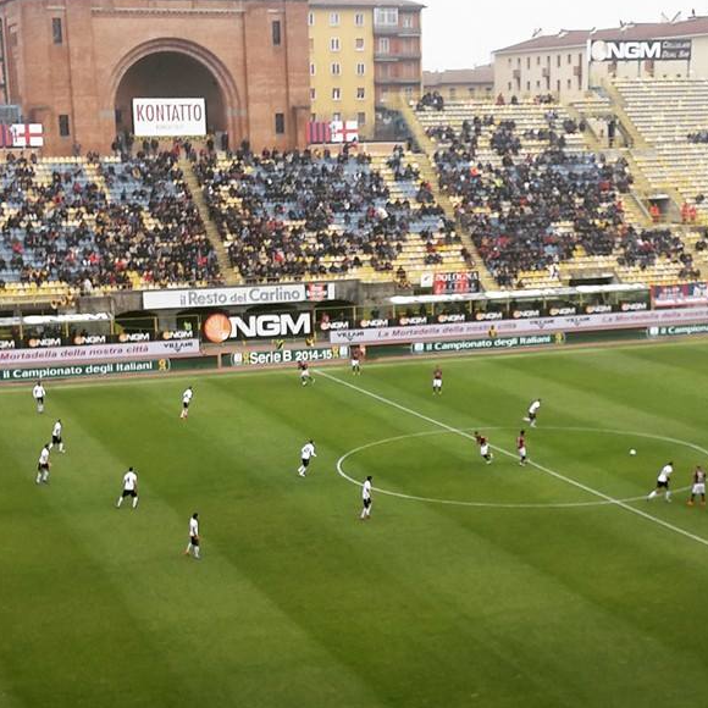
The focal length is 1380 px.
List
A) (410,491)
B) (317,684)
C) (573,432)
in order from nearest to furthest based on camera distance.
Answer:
(317,684) < (410,491) < (573,432)

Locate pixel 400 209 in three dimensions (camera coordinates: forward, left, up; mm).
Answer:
(77151, -2643, 8132)

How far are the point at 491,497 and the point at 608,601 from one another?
8689mm

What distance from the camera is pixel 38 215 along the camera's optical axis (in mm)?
71278

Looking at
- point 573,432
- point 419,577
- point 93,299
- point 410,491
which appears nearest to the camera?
point 419,577

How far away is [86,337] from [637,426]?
26609mm

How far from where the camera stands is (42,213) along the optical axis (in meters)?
71.5

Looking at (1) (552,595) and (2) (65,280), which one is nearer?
(1) (552,595)

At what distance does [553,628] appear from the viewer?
91.3 ft

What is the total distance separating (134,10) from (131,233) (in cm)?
1640

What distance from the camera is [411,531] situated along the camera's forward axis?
34623mm

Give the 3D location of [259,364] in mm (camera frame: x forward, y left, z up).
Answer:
(61374, 4195, -455)

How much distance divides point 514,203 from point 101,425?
123 ft

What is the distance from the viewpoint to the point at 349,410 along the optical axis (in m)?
50.1

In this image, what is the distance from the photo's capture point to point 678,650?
87.1 feet

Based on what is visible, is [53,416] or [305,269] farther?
[305,269]

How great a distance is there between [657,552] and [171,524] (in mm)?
12254

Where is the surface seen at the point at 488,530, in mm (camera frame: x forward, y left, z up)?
(34585, -3390, -4427)

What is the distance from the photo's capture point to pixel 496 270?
73.3m

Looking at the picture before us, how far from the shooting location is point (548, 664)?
1025 inches

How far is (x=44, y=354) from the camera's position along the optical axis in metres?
59.2

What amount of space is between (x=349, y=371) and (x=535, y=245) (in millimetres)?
20858

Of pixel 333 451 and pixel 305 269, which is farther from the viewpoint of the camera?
pixel 305 269
